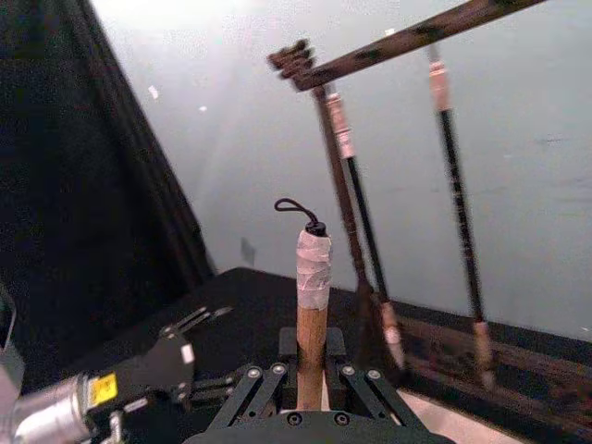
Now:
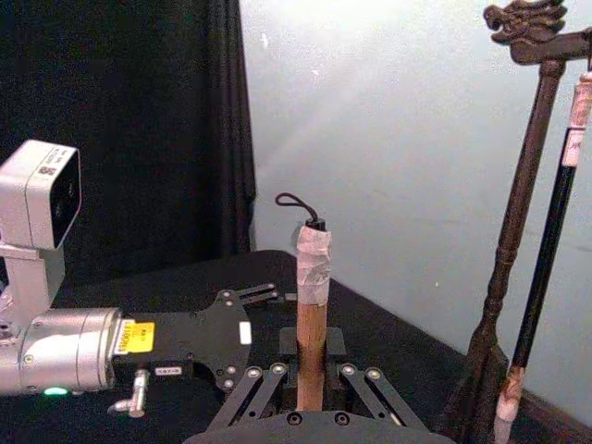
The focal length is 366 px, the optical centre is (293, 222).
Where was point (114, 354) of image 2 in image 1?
[88, 409]
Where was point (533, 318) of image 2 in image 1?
[377, 266]
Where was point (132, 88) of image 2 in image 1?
[49, 174]
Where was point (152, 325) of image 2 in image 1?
[112, 375]
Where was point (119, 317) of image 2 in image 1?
[85, 380]
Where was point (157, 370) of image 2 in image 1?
[127, 407]
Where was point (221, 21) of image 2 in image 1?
[109, 86]
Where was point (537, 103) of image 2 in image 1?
[321, 116]
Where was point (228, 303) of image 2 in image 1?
[170, 336]
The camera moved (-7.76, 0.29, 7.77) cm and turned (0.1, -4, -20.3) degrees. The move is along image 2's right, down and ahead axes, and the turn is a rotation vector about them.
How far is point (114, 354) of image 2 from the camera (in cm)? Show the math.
Match in image 1: (88, 409)
Lens distortion: small
With the camera's turn undone = (88, 409) rotated by (-0.1, 4, 20.3) degrees = (70, 327)
Shift in x = 70 - 114 = -44 px
Pixels from centre = 70 - 293 = -223 px
Depth = (focal length * move right - pixels from centre * move ahead) / shift = (366 * (-7.76) - (-223) * 7.77) / (-44) = (-2840.16 - (-1732.71)) / (-44) = -1107.45 / (-44) = 25.2 cm
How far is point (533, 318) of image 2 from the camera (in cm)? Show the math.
Match in image 1: (377, 266)
Lens distortion: small
With the camera's turn undone = (377, 266) rotated by (-0.1, 4, 20.3) degrees = (383, 299)
Shift in x = 383 - 533 = -150 px
Pixels from centre = 383 - 293 = 90 px
Depth = (focal length * move right - pixels from centre * move ahead) / shift = (366 * (-7.76) - 90 * 7.77) / (-150) = (-2840.16 - 699.3) / (-150) = -3539.46 / (-150) = 23.6 cm
